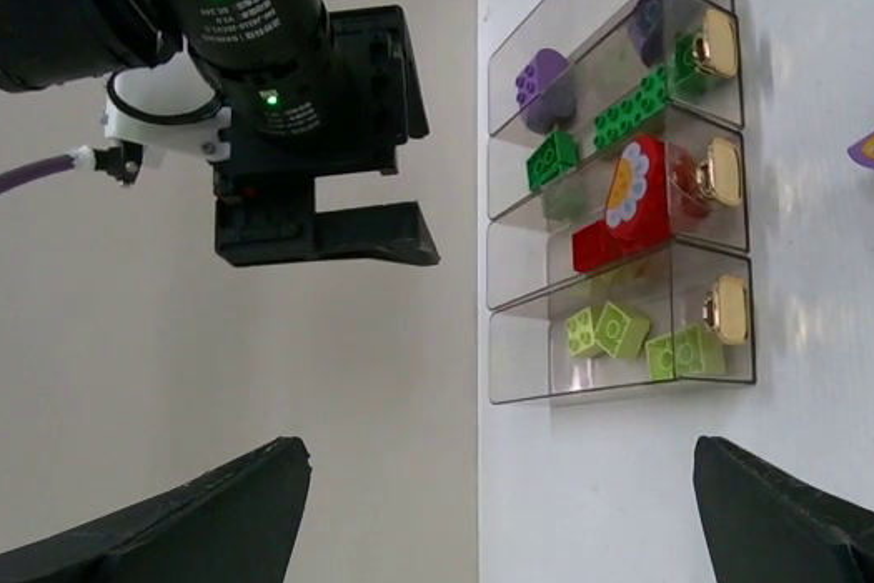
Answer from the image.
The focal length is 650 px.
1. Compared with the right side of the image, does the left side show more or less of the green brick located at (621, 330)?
less
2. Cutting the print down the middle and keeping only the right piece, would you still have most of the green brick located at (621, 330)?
yes
